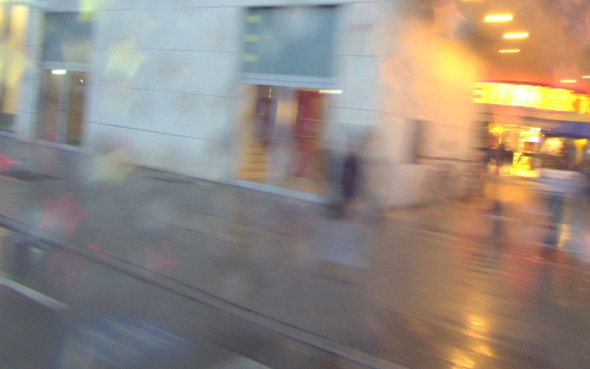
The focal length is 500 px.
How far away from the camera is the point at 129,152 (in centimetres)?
1260

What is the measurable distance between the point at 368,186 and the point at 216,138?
6.12 metres

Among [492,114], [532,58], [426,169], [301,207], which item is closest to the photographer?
[301,207]

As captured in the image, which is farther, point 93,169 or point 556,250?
point 93,169

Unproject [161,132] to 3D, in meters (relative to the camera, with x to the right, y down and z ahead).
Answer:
(-2.99, -1.16, 11.92)

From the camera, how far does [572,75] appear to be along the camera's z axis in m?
16.6

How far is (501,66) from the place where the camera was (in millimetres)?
16597

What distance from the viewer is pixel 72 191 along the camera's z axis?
910cm

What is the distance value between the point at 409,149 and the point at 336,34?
2.65 metres

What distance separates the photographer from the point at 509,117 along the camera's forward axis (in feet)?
66.6

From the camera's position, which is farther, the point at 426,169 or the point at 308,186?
the point at 426,169

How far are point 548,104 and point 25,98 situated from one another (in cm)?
1861

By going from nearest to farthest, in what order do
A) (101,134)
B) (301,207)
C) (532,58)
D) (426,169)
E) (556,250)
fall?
1. (556,250)
2. (301,207)
3. (426,169)
4. (101,134)
5. (532,58)

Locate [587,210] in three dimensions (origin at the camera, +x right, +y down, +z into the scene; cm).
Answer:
(454, 40, 736)

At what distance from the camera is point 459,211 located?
10.8 metres

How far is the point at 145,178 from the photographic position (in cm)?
1231

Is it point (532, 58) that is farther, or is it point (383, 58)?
point (532, 58)

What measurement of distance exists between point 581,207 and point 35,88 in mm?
14221

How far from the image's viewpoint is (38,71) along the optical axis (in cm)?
1500

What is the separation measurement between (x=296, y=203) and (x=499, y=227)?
370cm

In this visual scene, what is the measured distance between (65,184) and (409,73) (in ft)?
22.3

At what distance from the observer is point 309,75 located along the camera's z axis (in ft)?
31.1

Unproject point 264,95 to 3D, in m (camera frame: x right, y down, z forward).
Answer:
(-0.59, -1.75, 10.33)
